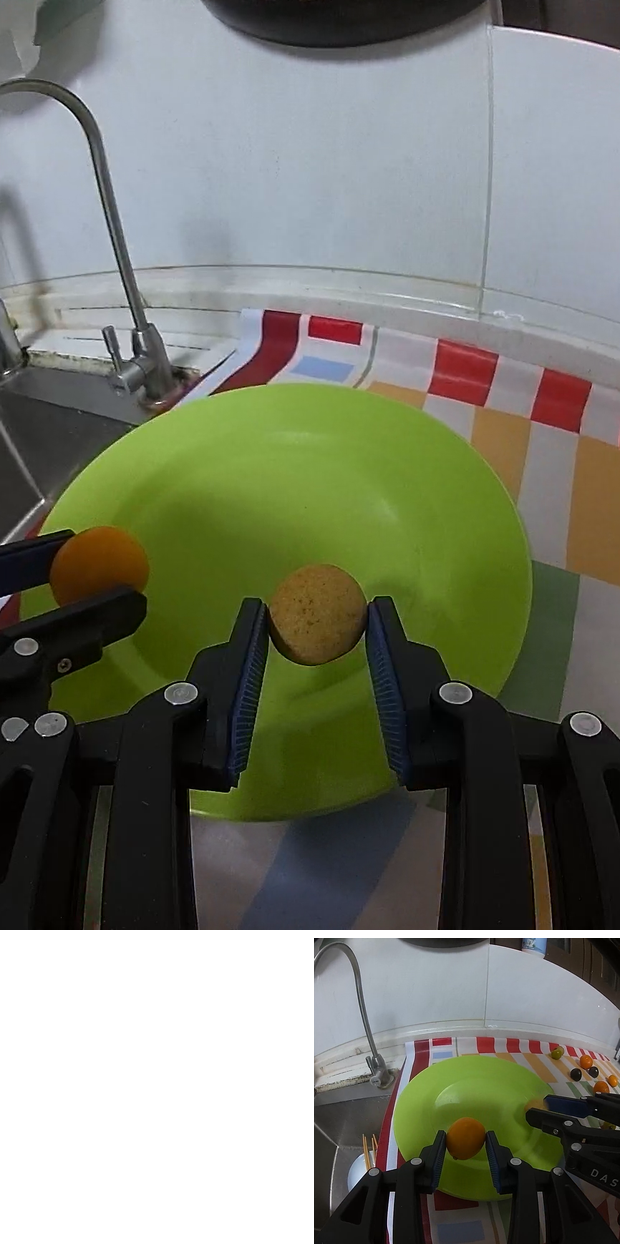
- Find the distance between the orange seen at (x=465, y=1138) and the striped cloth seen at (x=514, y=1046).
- roughly 287mm
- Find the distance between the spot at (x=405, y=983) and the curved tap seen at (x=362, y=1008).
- roughly 114mm
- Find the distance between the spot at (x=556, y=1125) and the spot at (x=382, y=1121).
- roughly 229mm
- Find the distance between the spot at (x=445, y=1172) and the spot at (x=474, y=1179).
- roughly 28mm
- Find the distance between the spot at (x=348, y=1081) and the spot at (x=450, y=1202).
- roughly 325mm
